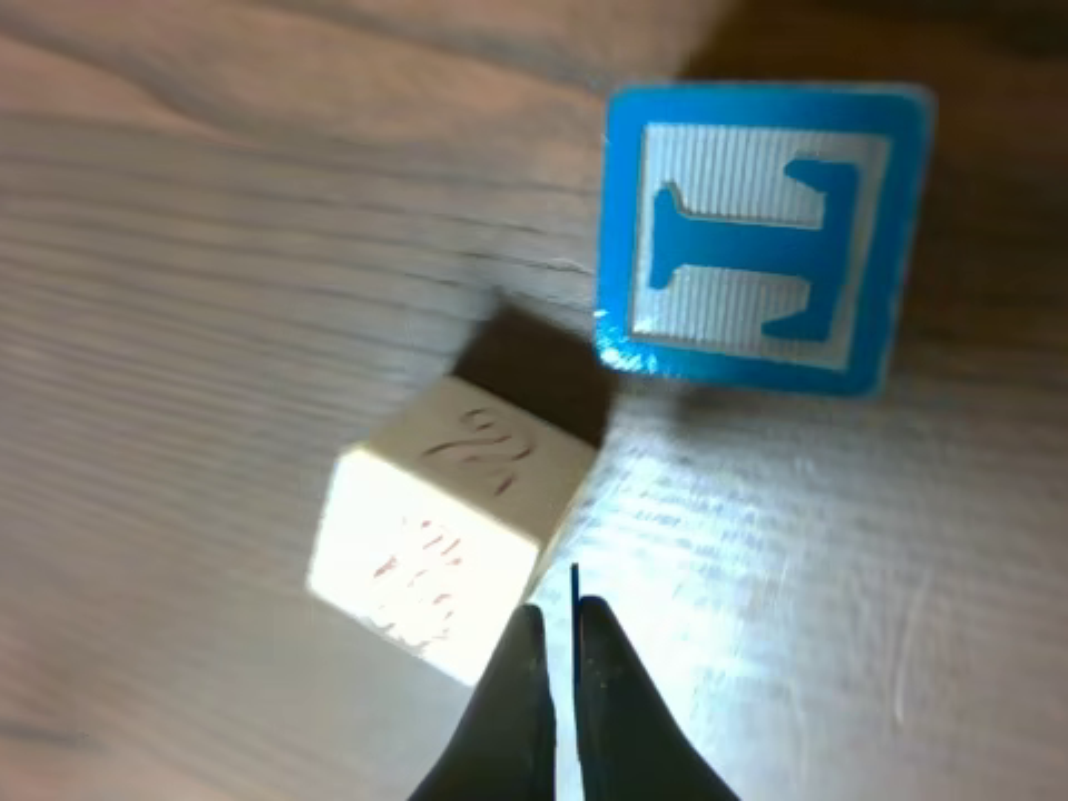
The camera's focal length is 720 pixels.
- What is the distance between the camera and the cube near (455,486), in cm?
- Depth: 9.8cm.
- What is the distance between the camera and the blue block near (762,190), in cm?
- Depth: 7.0cm.
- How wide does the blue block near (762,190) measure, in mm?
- 30mm
